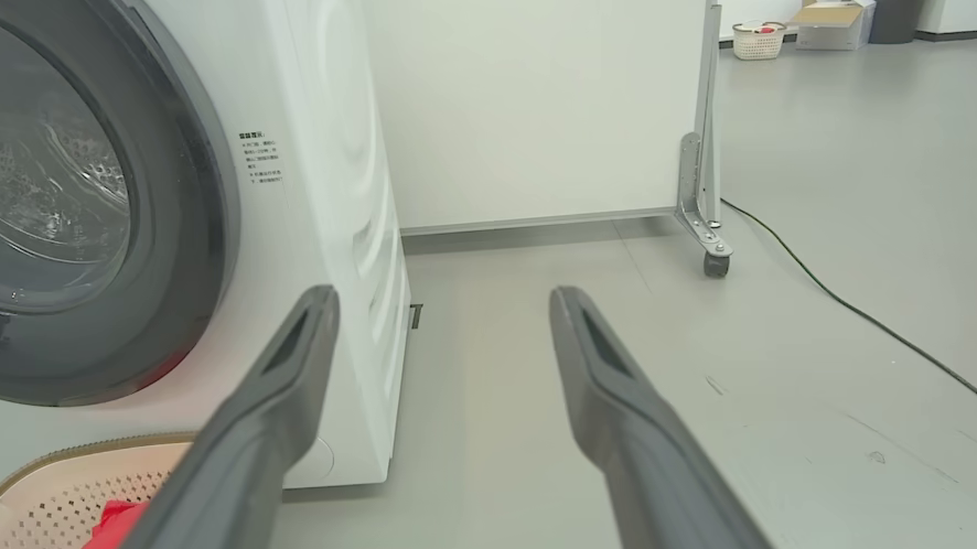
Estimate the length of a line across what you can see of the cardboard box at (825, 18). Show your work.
Physical size: about 34.1 cm
Edge pixels: (800, 12), (869, 29)
Size in pixels = sqrt((869 - 800)^2 + (29 - 12)^2) = 71 px
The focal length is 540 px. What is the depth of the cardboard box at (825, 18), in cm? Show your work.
Distance from the camera = focal length * physical size / size in pixels = 540 * 34.1 / 71 = 259.4 cm
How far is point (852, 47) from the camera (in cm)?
265.2
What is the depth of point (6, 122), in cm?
44.9
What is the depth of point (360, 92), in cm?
73.1
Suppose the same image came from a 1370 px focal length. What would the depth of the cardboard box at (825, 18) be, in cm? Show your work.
Distance from the camera = focal length * physical size / size in pixels = 1370 * 34.1 / 71 = 658.0 cm
